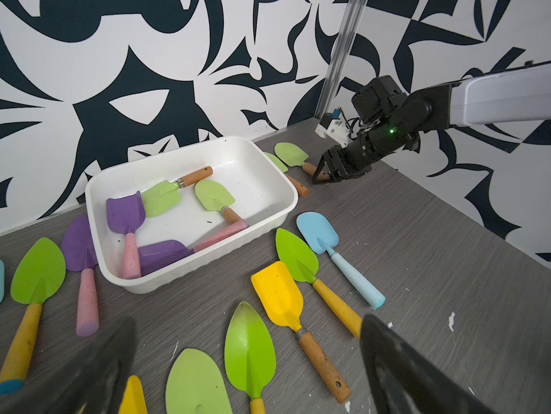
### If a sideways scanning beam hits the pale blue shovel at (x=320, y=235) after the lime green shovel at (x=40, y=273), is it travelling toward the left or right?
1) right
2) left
1

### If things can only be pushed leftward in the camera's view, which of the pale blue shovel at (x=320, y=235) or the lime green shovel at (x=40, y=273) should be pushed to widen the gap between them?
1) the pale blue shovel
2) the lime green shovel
2

